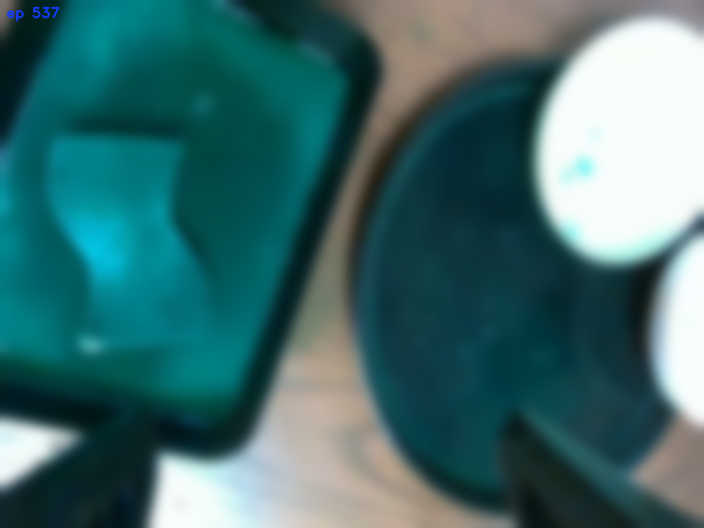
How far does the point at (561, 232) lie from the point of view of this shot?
38.3 centimeters
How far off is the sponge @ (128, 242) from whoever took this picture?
25.6 centimeters
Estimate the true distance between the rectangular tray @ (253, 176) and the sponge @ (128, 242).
8.8 centimeters
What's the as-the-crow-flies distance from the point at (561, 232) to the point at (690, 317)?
17.0 centimeters
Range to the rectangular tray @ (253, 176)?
30.3 centimeters
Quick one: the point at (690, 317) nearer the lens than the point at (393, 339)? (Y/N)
N
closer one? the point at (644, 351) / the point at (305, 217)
The point at (305, 217)
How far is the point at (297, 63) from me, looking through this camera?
30.9 centimeters
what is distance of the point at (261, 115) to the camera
30.3 centimeters
